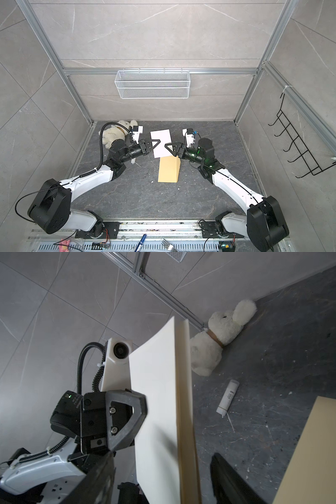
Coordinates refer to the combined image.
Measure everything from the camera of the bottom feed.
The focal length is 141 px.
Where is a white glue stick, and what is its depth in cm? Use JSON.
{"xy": [228, 397], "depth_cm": 39.0}
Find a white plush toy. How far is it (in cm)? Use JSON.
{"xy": [222, 339], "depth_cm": 47.6}
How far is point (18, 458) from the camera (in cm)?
32.2
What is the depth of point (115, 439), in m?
0.152
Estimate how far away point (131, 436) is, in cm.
14.1
